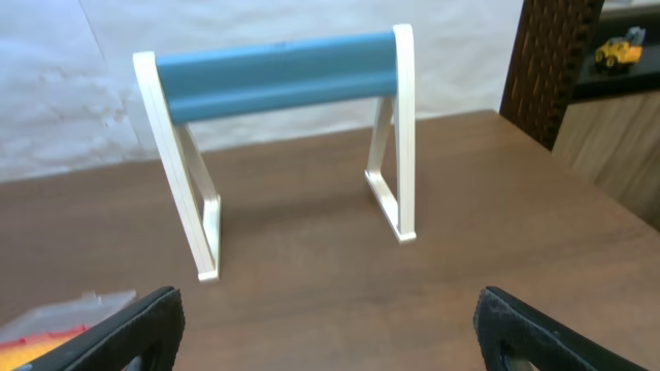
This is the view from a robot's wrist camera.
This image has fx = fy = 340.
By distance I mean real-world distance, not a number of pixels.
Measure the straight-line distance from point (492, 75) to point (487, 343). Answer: 80.9 cm
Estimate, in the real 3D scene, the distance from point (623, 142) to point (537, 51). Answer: 54.1 cm
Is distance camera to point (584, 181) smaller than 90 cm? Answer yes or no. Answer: yes
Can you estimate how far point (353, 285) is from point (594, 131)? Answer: 99.9 cm
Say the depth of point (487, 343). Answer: 9.2 cm
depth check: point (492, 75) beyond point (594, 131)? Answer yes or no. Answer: no
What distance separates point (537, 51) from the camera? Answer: 79.4 cm
